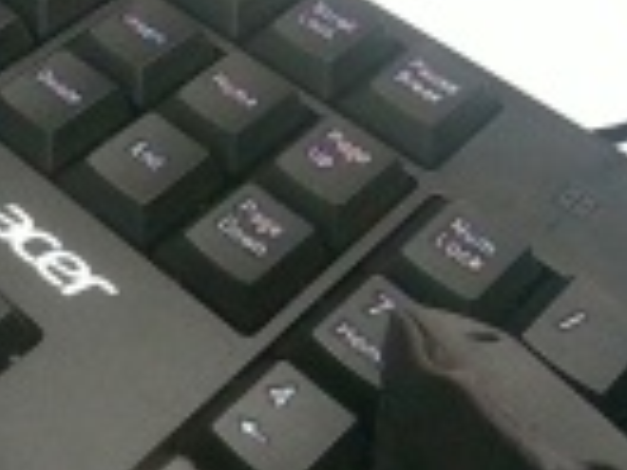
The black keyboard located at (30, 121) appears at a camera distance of 6 inches.
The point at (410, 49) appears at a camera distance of 7 inches.
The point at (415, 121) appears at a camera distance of 6 inches.
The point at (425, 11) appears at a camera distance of 9 inches.
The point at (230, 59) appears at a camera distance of 6 inches.
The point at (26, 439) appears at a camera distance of 5 inches.
